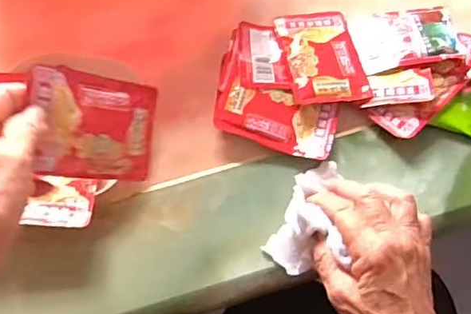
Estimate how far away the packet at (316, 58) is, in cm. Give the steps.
Endpoints: (310, 13), (336, 102)
Physical size ≈ 8.3 cm
Size in pixels = sqrt((336 - 310)^2 + (102 - 13)^2) = 93 px
Focal length ≈ 560 px
Depth = focal length * physical size / size in pixels = 560 * 8.3 / 93 = 50.0 cm
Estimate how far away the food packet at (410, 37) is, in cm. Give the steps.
Endpoints: (354, 47), (456, 28)
Physical size ≈ 9.4 cm
Size in pixels = sqrt((456 - 354)^2 + (47 - 28)^2) = 104 px
Depth = focal length * physical size / size in pixels = 560 * 9.4 / 104 = 50.6 cm
